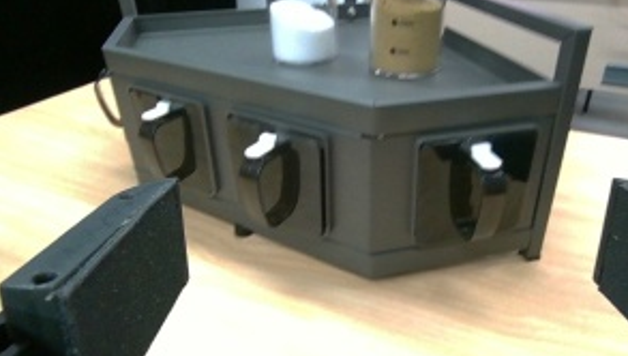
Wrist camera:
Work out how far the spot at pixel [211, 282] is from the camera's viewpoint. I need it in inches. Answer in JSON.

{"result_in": 12.0}

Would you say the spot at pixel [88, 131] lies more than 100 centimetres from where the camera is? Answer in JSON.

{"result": false}

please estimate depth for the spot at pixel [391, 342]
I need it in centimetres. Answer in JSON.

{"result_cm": 25.4}

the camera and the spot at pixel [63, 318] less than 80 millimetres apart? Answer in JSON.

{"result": true}

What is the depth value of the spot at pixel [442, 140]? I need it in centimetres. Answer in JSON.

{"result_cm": 24.5}

